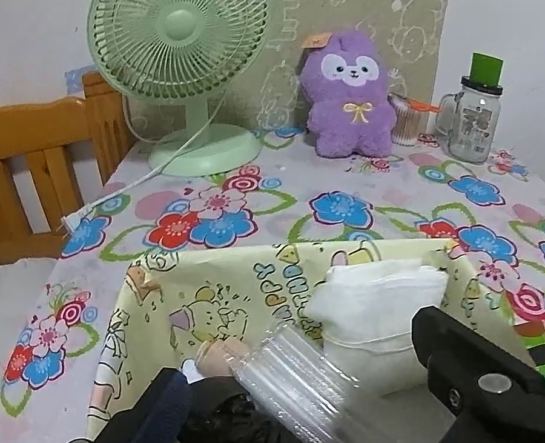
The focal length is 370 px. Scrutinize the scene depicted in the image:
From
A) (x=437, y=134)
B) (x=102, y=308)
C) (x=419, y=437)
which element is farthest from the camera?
(x=437, y=134)

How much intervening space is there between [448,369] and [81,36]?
0.71 meters

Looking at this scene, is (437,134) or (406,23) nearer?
(406,23)

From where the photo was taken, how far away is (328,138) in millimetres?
547

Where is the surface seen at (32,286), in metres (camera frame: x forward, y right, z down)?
(0.449, -0.348, 0.079)

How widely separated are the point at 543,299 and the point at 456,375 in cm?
31.9

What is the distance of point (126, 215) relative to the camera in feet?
1.43

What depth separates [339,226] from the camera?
15.85 inches

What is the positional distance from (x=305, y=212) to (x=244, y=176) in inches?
4.80

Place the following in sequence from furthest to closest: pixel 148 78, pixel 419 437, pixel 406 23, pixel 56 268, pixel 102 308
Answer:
pixel 406 23 > pixel 148 78 > pixel 56 268 > pixel 102 308 > pixel 419 437

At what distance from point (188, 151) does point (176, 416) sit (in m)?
0.48

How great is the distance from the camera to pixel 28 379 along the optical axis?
9.33 inches

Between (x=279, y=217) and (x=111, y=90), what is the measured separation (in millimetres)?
391

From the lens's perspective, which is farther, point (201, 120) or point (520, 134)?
point (520, 134)

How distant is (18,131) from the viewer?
0.59 meters

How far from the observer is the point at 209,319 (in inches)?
8.79

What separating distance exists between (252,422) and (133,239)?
0.27 meters

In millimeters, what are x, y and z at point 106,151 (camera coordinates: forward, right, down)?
(626, -302, -134)

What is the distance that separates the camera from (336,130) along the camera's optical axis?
1.770ft

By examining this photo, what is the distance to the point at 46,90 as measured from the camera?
0.58 metres

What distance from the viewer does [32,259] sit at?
50.5 centimetres

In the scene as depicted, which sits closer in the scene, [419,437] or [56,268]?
[419,437]

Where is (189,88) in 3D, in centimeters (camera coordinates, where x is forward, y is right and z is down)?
(43.0, -10.4, -16.4)
